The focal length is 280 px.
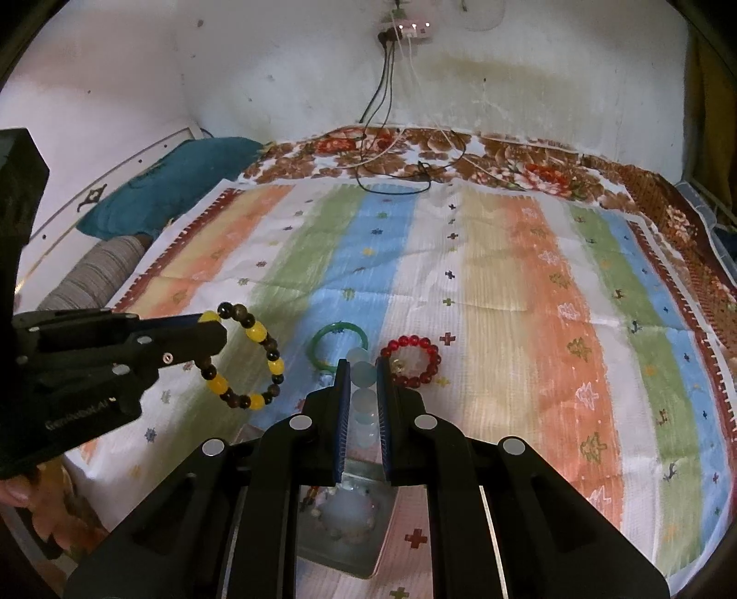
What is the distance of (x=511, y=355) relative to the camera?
12.13 inches

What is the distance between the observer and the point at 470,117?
752 millimetres

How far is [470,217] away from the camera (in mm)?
534

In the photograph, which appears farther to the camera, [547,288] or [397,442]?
[547,288]

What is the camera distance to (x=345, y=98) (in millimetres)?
809

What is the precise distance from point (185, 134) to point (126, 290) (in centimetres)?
85.6

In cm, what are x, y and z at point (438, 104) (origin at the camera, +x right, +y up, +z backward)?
(23.4, 64.7, -75.1)

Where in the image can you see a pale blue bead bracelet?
(362,387)

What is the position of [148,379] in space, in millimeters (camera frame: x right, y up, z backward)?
(-84, -30, -81)

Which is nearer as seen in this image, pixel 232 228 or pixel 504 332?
pixel 504 332

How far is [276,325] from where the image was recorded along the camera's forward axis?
380mm

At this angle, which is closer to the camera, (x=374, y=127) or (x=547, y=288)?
(x=547, y=288)

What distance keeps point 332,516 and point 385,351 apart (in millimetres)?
197

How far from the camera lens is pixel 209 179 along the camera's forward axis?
0.757 metres

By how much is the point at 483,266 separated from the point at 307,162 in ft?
2.211

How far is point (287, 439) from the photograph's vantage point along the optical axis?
7.0 cm

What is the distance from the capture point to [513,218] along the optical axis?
52.9 centimetres

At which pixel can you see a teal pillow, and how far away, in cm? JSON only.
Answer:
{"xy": [171, 171], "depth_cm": 69.0}

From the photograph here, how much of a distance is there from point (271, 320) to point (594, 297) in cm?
51.3
